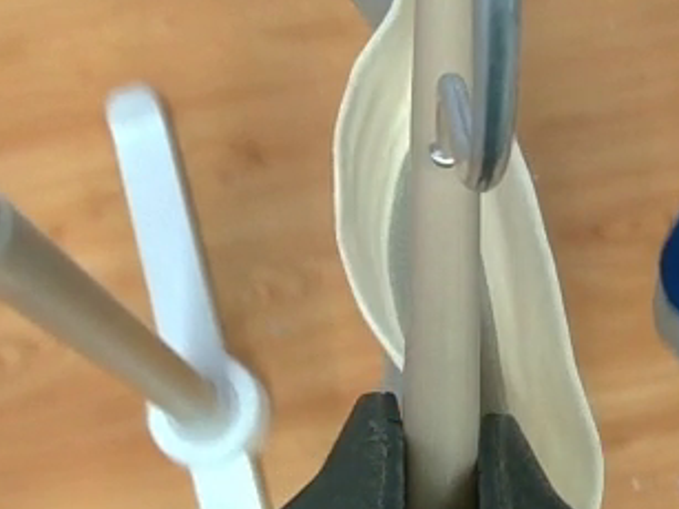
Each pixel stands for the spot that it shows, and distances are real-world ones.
Quick check: how far is the point at [228, 401] from the point at [458, 357]? Tell me briefly.
Roughly 0.363 meters in a straight line.
Could you tell me how far apart the point at [293, 490] and the point at [598, 224] really are? Tell me briefly.
About 0.217 meters, straight-line.
Tell me the distance from the viewpoint to the point at [85, 306]. Tell me briefly.
It's 0.323 meters away.
the depth at the point at [293, 490]? Tell me briefly.
Around 0.486 meters.
Please compute the straight-line distance between the point at [478, 306] and the point at [85, 306]. Tell me briefly.
approx 0.223 meters
